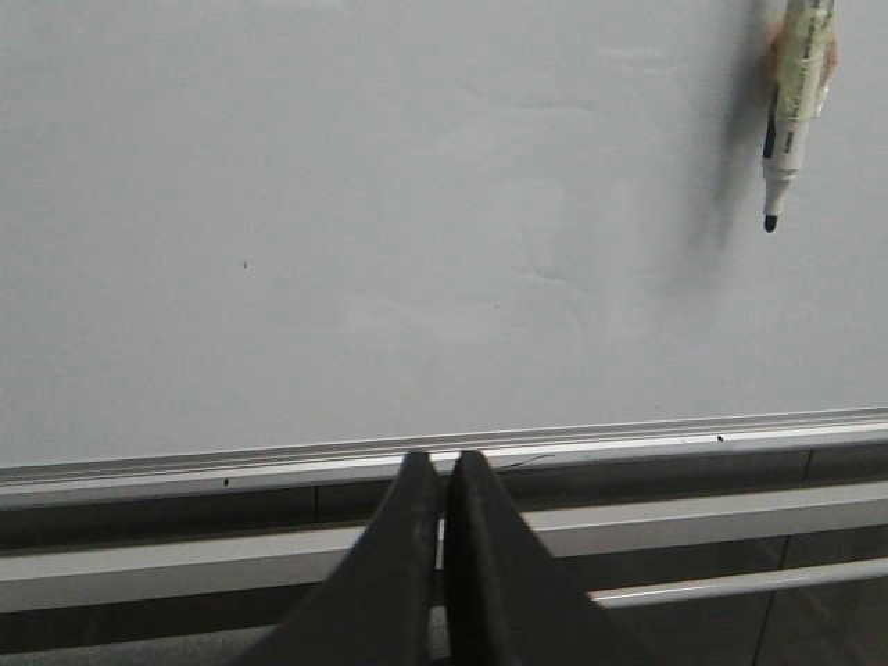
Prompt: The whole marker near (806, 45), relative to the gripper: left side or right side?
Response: Going by the photo, right.

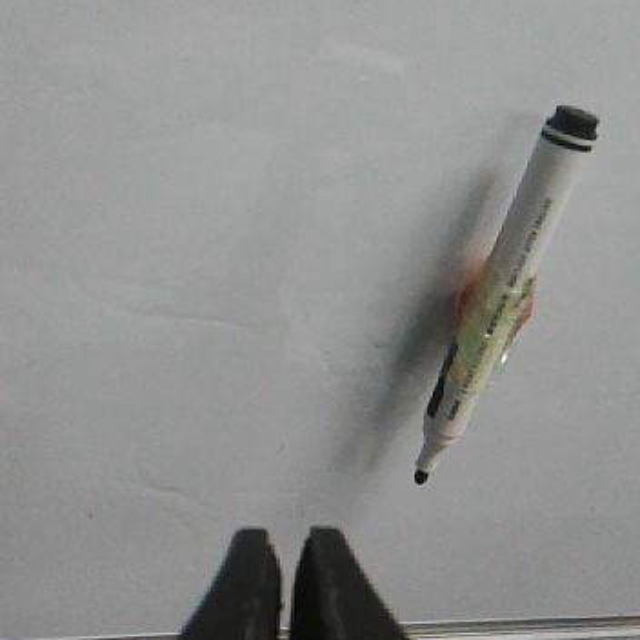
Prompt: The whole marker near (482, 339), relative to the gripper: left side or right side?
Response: Going by the photo, right.

